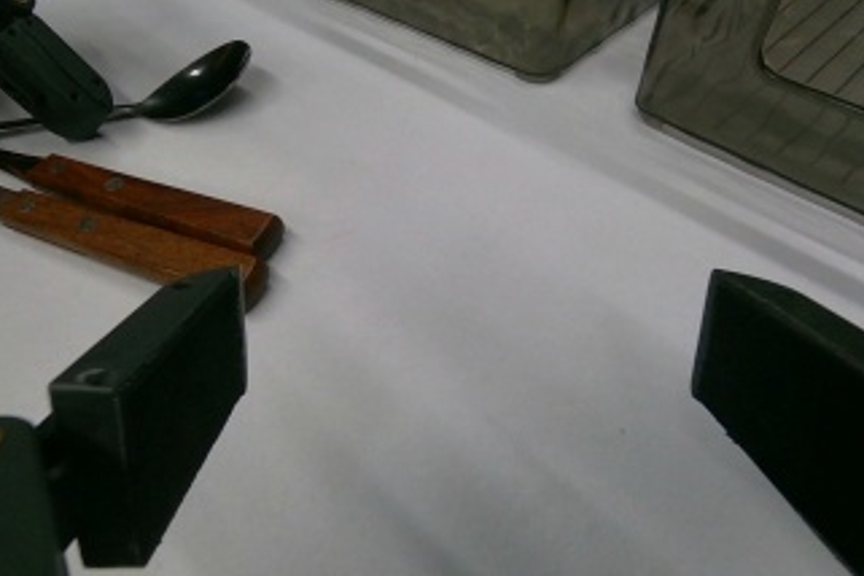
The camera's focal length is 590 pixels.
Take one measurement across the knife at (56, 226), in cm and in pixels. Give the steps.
Physical size ≈ 1.5 cm
Endpoints: (51, 244), (64, 200)
Apparent size = √((64 − 51)² + (244 − 200)²) = 46 px
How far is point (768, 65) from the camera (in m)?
0.166
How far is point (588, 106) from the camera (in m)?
0.214
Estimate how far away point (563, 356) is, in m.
0.147
